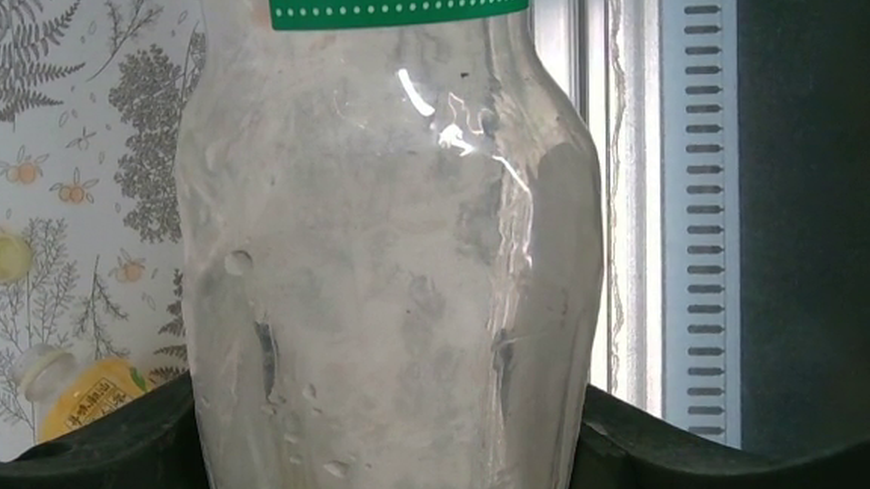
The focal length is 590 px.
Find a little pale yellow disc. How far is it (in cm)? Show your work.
Position in the image: (5, 257)
Edges: (4, 231), (4, 282)
Apparent size = 282 - 231 = 51 px
Physical size ≈ 3.3 cm
Depth = focal length · physical size / apparent size = 590 · 3.3 / 51 = 38.2 cm
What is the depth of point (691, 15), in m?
0.33
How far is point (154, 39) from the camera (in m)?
0.36
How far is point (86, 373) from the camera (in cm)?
31.2
